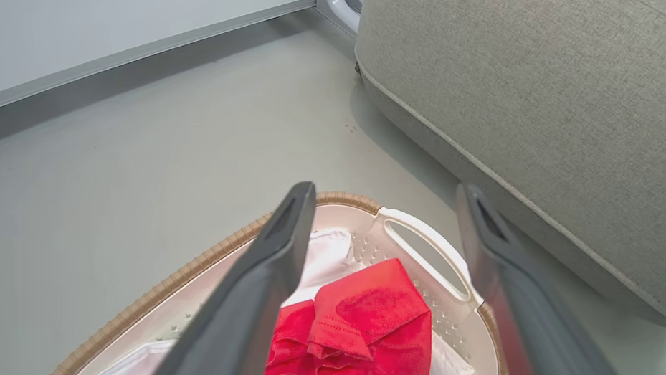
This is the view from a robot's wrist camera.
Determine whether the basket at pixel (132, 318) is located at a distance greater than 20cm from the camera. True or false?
true
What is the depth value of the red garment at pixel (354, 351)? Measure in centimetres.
Looks like 25.1cm.
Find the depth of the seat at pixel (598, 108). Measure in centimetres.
I'd say 27.6cm.
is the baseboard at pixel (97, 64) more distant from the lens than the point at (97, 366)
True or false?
true
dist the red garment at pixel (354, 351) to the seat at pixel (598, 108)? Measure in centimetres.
~29.4cm
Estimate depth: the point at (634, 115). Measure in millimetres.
I'd say 258mm.
